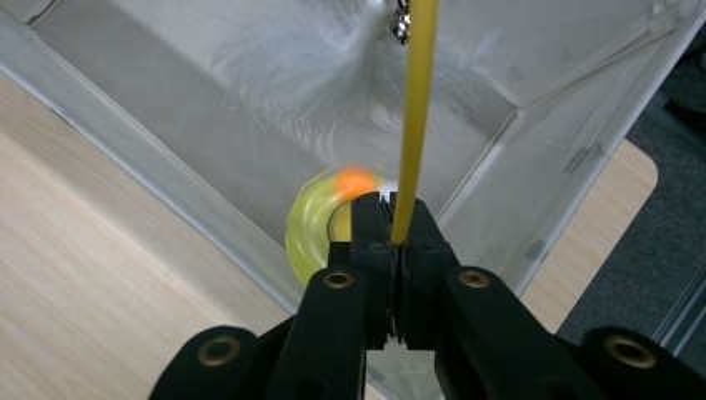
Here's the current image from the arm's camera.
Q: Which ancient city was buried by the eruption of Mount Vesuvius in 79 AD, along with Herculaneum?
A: Pompeii.
Q: I want the one farther from the camera, the spot at [215, 35] or the spot at [696, 260].
A: the spot at [696, 260]
Q: Could you check if the spot at [210, 239] is closer to the camera than 8 inches? Yes or no?
A: yes
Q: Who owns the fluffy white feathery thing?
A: Can't tell from the photo.
Q: How far is the spot at [643, 129] from where the picture was taken in inches? Spell it out.
A: forty-five inches
Q: How far is the spot seen at [333, 67] from where the picture was taken in inches? Spell it out.
A: fifteen inches
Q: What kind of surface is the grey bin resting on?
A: A light wooden table.
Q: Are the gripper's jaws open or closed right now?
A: The gripper's jaws look closed.
